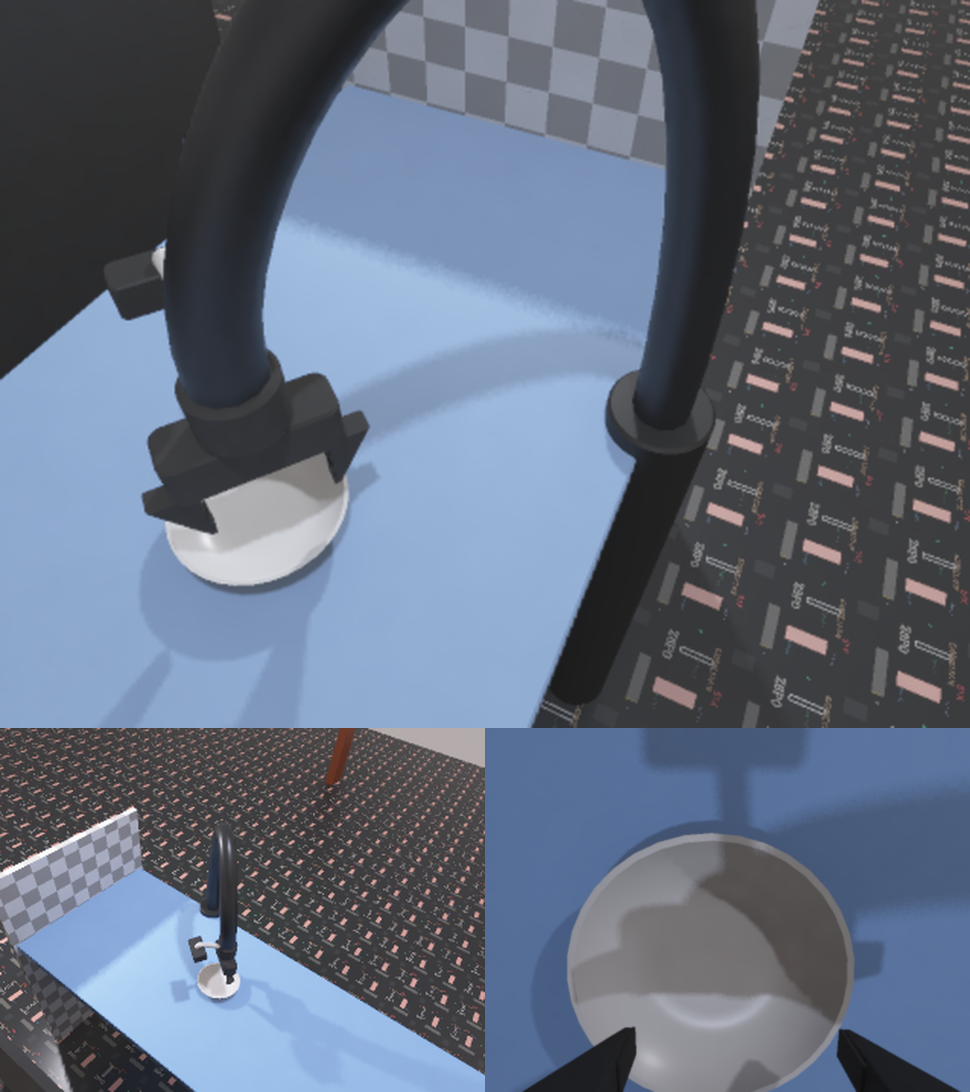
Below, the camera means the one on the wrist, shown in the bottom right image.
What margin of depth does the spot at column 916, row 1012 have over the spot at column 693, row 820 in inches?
1.1 inches.
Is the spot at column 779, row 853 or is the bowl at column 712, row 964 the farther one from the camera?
The bowl at column 712, row 964.
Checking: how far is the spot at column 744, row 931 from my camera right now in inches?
7.0 inches.
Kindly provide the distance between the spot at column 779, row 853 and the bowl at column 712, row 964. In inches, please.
2.7 inches.
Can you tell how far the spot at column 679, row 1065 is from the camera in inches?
7.2 inches.
